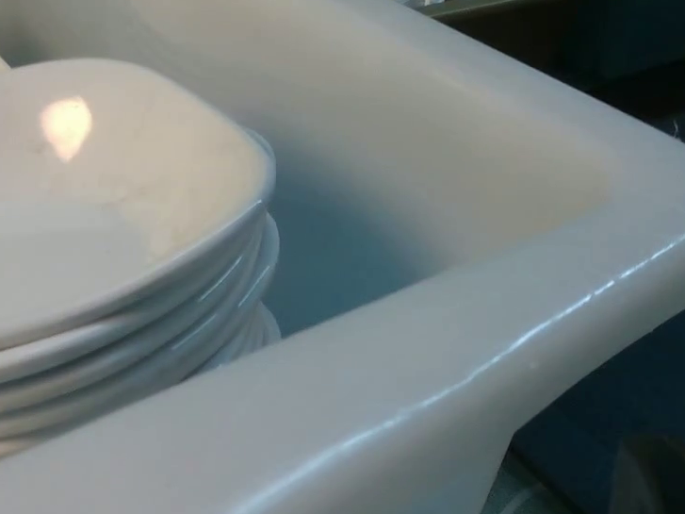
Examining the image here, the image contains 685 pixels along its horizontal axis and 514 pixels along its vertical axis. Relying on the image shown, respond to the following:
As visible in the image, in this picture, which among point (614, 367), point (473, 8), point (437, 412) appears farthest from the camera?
point (473, 8)

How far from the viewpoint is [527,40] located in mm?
437

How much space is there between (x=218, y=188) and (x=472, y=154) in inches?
2.47

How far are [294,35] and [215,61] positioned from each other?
0.178 ft

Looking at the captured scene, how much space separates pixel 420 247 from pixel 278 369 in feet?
0.361

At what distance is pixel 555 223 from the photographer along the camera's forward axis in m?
0.184

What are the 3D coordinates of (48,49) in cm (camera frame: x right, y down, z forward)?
(-15.2, -10.7, 44.9)

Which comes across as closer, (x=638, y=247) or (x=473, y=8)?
(x=638, y=247)

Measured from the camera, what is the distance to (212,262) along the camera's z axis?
0.592 feet

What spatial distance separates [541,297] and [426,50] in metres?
0.098

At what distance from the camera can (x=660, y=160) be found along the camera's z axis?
0.571 ft

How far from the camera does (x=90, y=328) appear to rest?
0.153 meters

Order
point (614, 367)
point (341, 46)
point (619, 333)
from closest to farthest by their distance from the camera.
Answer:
point (619, 333) → point (341, 46) → point (614, 367)

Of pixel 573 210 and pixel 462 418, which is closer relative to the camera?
pixel 462 418

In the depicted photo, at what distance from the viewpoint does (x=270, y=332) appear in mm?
214

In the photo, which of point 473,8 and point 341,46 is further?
point 473,8

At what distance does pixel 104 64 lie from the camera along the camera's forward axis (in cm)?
23.8

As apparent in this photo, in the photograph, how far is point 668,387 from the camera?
31.6 centimetres

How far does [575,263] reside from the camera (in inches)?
5.81

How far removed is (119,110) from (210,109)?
0.083 ft

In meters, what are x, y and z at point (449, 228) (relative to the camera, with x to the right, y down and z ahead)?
(0.027, -0.007, 0.214)

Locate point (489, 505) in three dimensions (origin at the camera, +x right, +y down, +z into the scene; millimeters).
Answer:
(47, 80, 272)

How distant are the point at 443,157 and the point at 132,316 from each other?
9.0 centimetres
